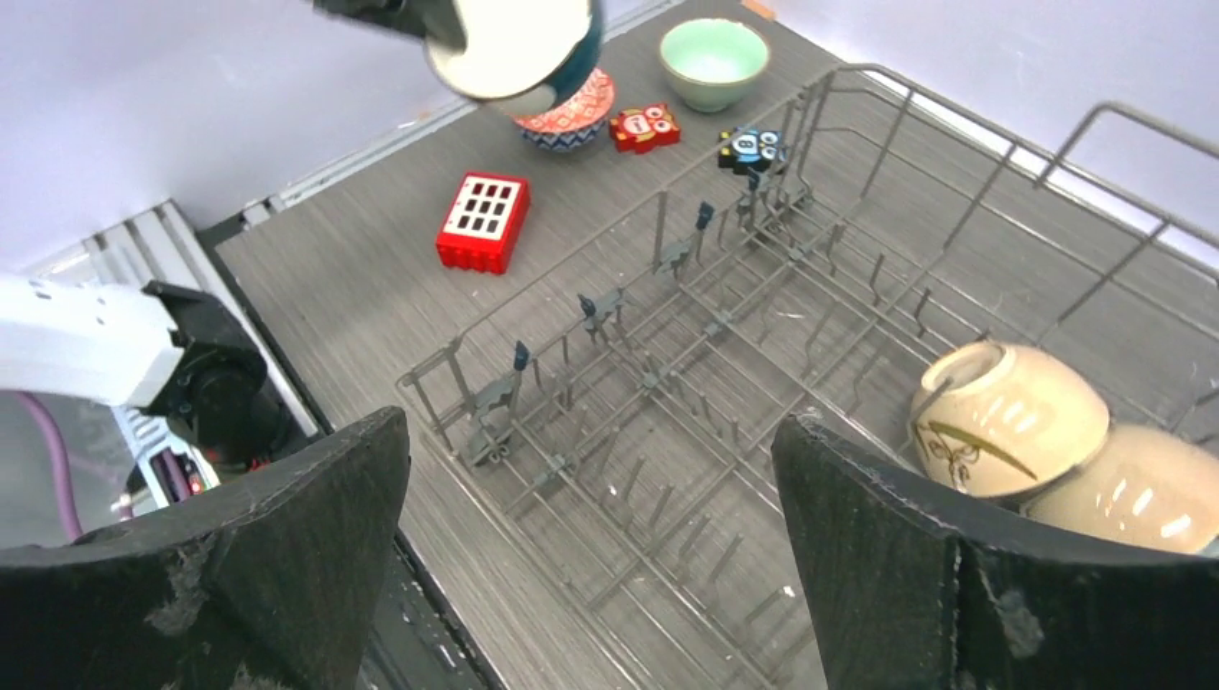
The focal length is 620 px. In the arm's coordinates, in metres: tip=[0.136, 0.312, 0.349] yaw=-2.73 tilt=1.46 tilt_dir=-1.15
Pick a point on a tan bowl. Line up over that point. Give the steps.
Tan bowl: at (1014, 427)
Going straight down, the gripper lands at: (614, 646)
Gap right in the image ≈ 0.248 m
Gap up in the image ≈ 0.103 m
Image right, in the arm's axes = (cos(yaw), sin(yaw)) = (cos(-2.73), sin(-2.73)) = (-0.916, -0.400)
Image up, in the arm's axes = (-sin(yaw), cos(yaw)) = (0.400, -0.916)
Move = gap right · image right + gap up · image up = 0.248 · (-0.916, -0.400) + 0.103 · (0.400, -0.916) = (-0.186, -0.194) m
Goal = tip + move = (0.136, 0.312) + (-0.186, -0.194) = (-0.050, 0.118) m
Length of the move = √((-0.186)² + (-0.194)²) = 0.269 m
Lined up before the move (within 0.02 m)? 0.269 ≥ 0.02, so no
